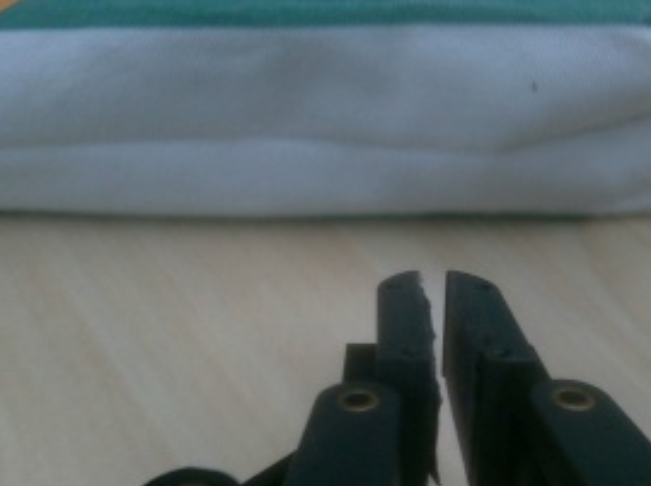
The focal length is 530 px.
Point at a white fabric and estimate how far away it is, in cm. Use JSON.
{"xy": [386, 119], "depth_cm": 15.1}
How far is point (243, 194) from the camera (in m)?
0.168
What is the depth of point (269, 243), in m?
0.177
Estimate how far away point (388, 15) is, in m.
0.137
